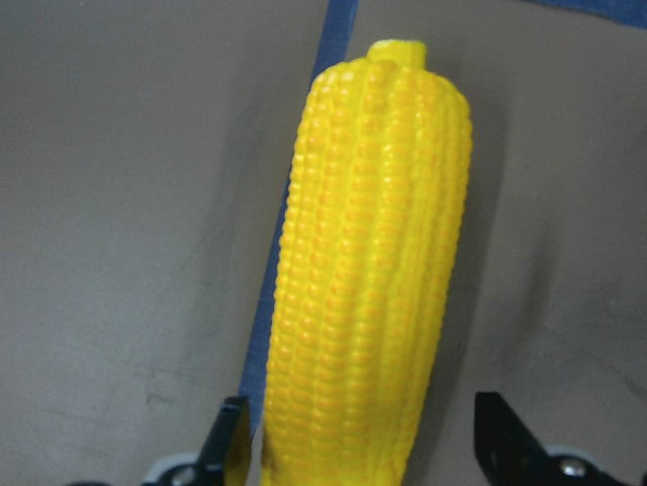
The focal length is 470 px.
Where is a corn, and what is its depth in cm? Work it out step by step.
Position in the image: (378, 177)
Edges: (280, 254), (448, 280)
Span in the image = sqrt((448 - 280)^2 + (280 - 254)^2) = 170 px
True span: about 4.7 cm
Depth = focal length * true span / span in the image = 470 * 4.7 / 170 = 13.0 cm
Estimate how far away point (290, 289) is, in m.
0.13
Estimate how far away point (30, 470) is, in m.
0.17
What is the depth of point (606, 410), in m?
0.16
